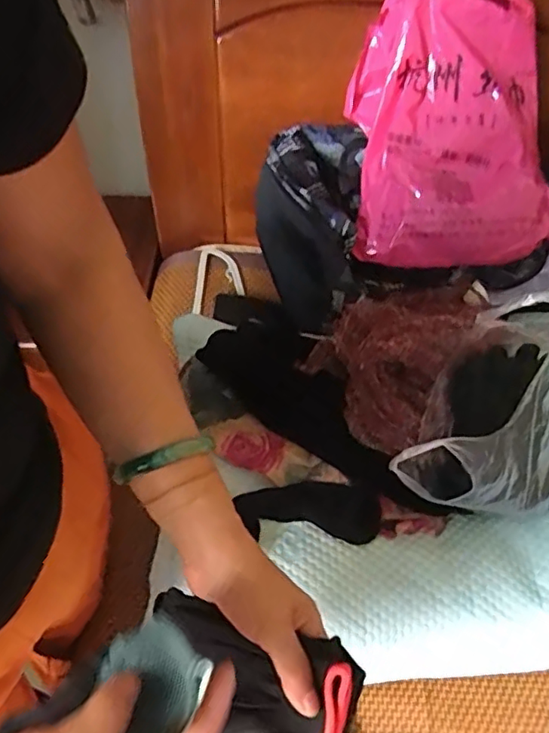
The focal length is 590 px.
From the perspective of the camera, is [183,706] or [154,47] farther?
[154,47]

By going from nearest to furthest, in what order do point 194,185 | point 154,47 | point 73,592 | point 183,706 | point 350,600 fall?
1. point 183,706
2. point 73,592
3. point 350,600
4. point 154,47
5. point 194,185

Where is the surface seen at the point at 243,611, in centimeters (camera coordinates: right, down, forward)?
(-1.9, 15.6, 37.5)

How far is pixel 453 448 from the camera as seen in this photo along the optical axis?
53.8cm

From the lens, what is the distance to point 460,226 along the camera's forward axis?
0.81 metres

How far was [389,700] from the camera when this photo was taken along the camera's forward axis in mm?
661

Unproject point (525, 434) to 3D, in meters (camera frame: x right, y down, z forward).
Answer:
(0.243, 0.066, 0.563)

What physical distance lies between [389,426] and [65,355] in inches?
14.41

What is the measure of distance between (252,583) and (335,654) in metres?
0.07

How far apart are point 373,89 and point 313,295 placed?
1.074ft

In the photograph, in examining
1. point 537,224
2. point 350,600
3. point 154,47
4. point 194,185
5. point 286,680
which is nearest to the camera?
point 286,680

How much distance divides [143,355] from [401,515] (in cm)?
38.7

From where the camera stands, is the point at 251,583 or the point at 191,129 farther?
the point at 191,129

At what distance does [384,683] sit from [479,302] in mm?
483

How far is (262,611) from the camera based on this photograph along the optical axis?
14.82 inches

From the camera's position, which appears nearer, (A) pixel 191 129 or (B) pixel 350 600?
(B) pixel 350 600

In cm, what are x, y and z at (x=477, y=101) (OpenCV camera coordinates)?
(28.9, -37.6, 83.9)

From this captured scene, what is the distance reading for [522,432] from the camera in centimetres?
55.8

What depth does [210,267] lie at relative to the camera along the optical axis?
1.10 m

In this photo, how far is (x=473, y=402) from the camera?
64.7 cm

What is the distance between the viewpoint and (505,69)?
867 mm

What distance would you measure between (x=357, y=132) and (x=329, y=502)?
0.58m

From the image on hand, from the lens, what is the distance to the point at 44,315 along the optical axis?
1.222 ft
